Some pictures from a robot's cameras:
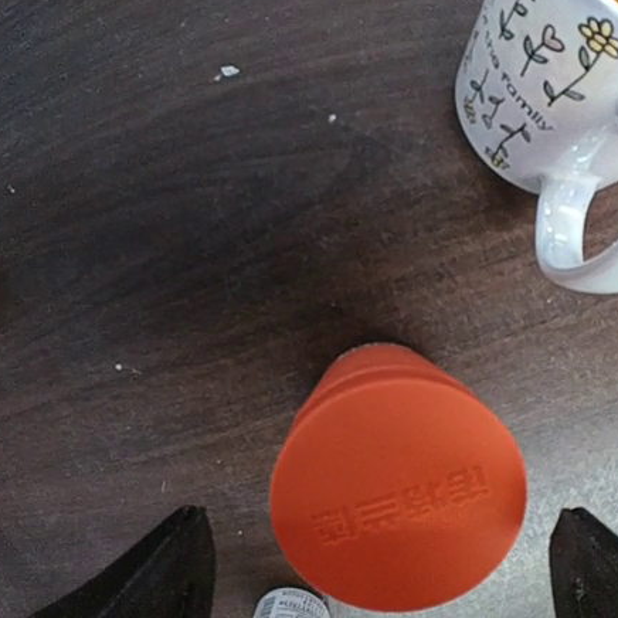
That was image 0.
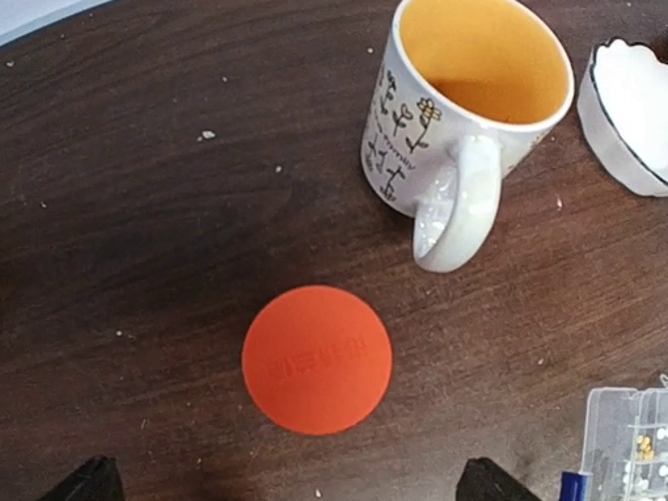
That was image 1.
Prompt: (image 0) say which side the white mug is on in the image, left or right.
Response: right

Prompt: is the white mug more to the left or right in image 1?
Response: right

